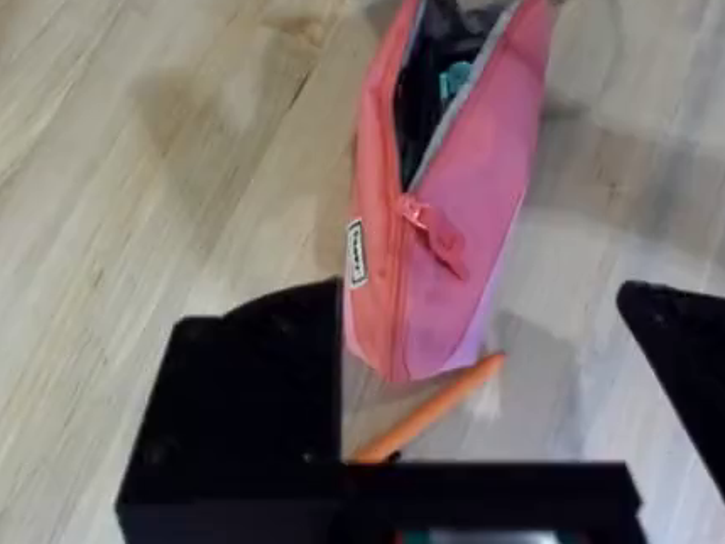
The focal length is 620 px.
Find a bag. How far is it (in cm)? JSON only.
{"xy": [452, 102], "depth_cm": 32.4}
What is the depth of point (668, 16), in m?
0.422
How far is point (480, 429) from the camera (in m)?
0.355
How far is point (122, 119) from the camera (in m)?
0.401
